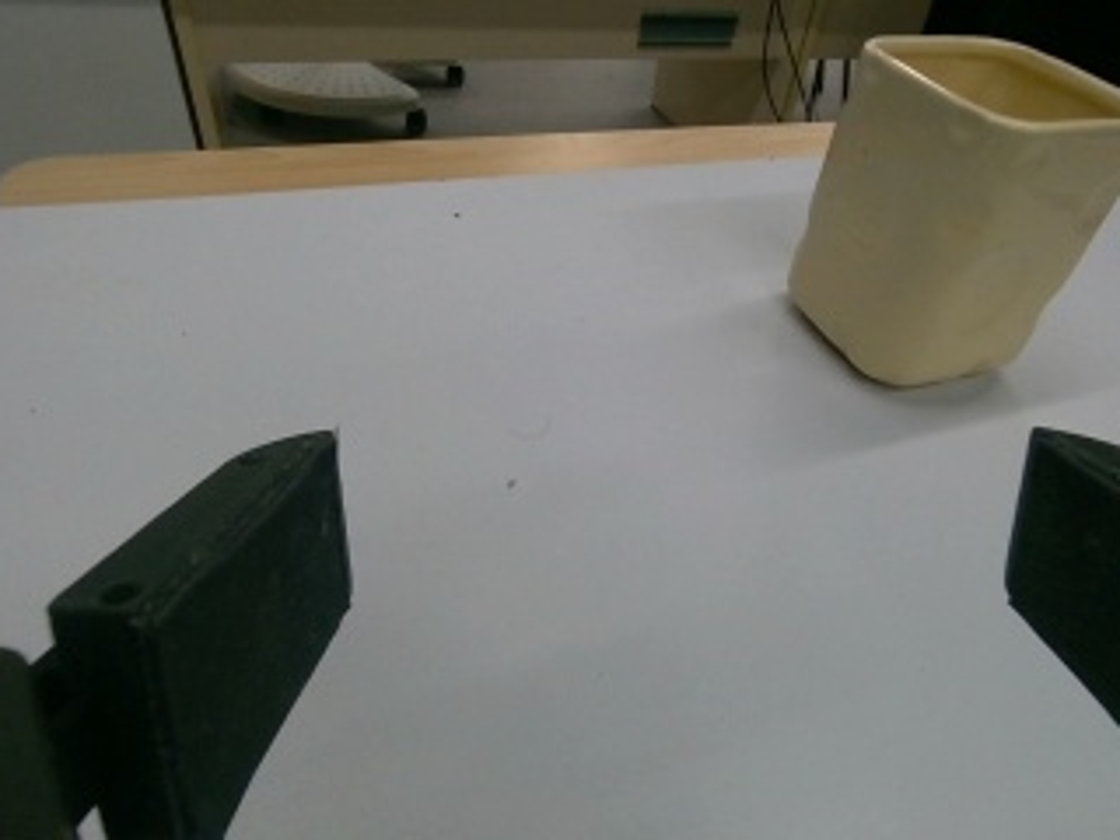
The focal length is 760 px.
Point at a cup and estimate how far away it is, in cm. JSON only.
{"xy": [988, 145], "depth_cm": 22.7}
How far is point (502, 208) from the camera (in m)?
0.371
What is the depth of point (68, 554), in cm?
20.4
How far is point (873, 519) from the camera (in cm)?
24.8
